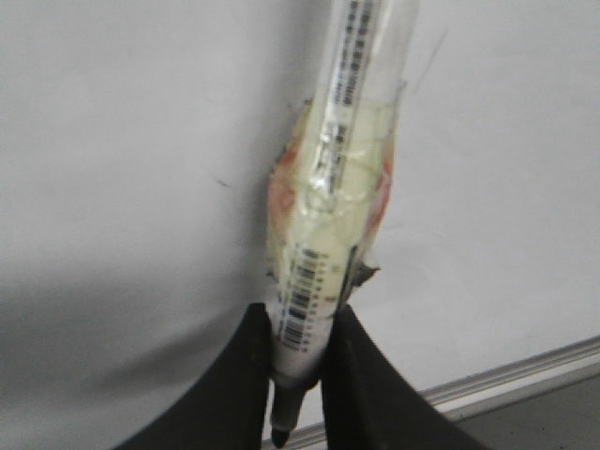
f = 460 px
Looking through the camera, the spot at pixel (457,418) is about 17 cm away.
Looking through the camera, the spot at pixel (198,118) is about 10 cm away.
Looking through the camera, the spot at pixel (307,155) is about 8 cm away.
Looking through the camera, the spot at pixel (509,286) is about 15 cm away.
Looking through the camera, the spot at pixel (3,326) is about 11 cm away.
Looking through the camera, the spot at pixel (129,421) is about 13 cm away.
